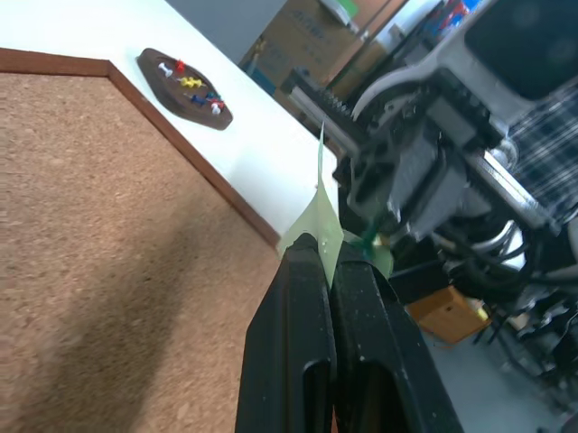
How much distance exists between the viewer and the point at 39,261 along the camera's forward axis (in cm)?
14.1

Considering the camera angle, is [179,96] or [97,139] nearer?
[97,139]

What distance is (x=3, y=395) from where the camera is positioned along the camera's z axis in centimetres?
10.8

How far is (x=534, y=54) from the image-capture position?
0.123 m

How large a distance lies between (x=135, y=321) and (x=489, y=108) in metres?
0.167

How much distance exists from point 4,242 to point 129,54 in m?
0.283

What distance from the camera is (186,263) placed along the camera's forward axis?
197mm

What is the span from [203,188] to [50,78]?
0.116m

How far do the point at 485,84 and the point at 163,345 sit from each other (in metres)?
0.170

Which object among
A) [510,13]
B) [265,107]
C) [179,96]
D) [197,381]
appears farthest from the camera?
[265,107]

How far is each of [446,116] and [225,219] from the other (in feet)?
0.542

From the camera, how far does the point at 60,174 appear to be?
0.176 meters

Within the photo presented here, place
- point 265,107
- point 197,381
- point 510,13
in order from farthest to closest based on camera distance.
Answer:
point 265,107 > point 197,381 > point 510,13

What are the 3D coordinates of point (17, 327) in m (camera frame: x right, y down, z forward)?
(-0.094, 0.038, 0.121)

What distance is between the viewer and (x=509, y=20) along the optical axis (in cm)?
12.2

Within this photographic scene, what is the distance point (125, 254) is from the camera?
0.172m

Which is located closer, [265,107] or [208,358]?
[208,358]

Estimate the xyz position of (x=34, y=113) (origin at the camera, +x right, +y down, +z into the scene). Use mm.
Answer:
(-139, -57, 191)

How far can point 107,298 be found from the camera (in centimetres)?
15.2

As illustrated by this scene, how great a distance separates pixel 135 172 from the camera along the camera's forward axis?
0.217 meters

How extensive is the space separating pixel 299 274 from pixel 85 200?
0.493 ft

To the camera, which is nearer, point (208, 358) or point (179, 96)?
point (208, 358)

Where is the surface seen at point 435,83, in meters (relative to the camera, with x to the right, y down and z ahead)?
(0.053, -0.049, 0.128)
